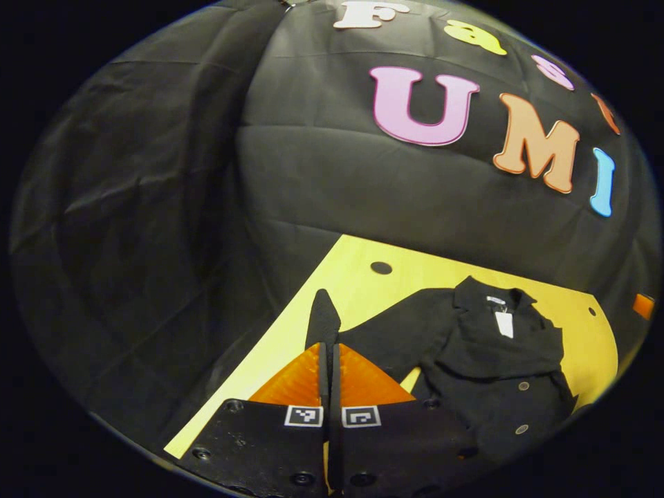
Next: the spot at (x=197, y=222) or the spot at (x=330, y=217), which is closer to the camera?
Answer: The spot at (x=197, y=222).
From where this photo was taken, how far away is the spot at (x=238, y=394)?
Answer: Roughly 19.6 cm.
Quick one: depth of the spot at (x=290, y=174)?
Answer: Roughly 64.8 cm.
Tell me how far into the scene the spot at (x=241, y=201) sits, measured from the camera.
Answer: Roughly 73.0 cm.
How far into the scene is the spot at (x=206, y=135), counting from the camera?
Answer: Roughly 45.4 cm.
